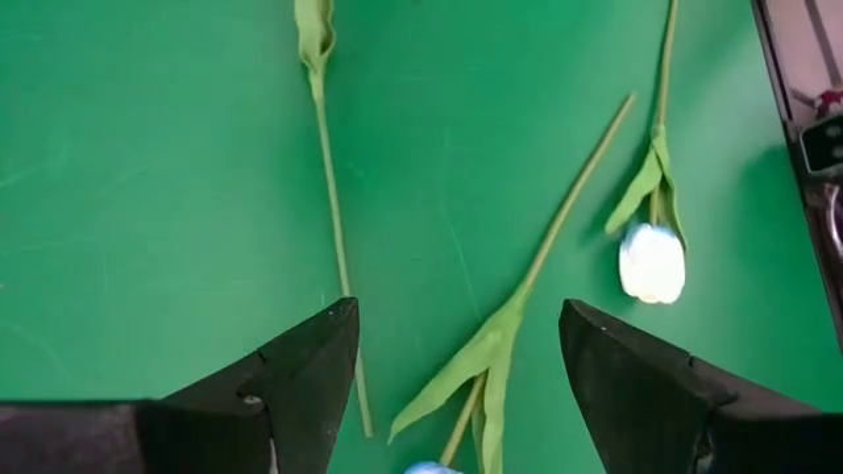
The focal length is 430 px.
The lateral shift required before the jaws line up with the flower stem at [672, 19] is 0.199 m right.
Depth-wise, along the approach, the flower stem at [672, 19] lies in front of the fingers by 0.307 m.
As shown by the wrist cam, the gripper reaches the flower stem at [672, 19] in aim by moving up.
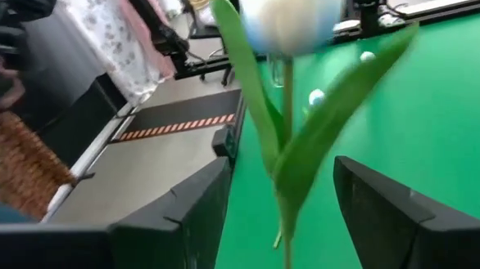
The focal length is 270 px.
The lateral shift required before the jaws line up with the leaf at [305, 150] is 0.008 m right.
